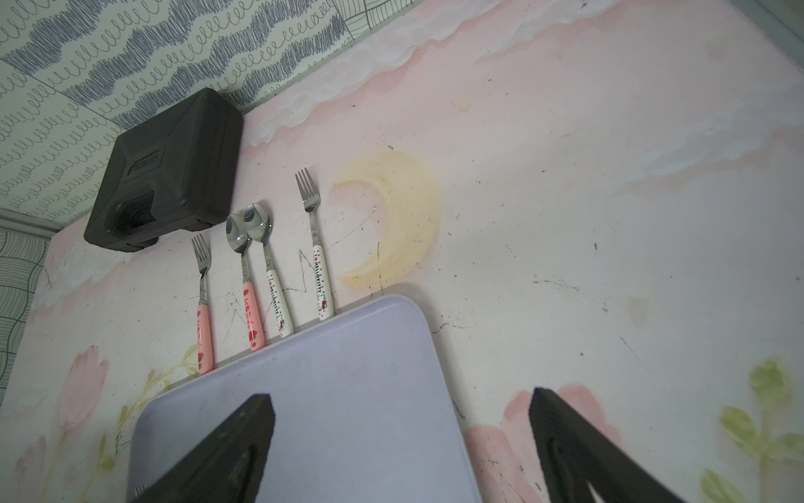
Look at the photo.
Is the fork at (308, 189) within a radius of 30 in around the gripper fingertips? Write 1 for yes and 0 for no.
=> 1
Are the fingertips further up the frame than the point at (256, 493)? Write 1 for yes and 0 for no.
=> 1.
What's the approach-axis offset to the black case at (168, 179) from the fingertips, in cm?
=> Projected onto the approach axis, the distance from the fingertips to the black case at (168, 179) comes to 30.5 cm.
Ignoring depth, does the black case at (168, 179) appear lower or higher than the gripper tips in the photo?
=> The black case at (168, 179) is higher in the photo.
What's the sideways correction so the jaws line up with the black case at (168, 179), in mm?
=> The left/right gap between the gripper fingers and the black case at (168, 179) measures 306 mm to the left.
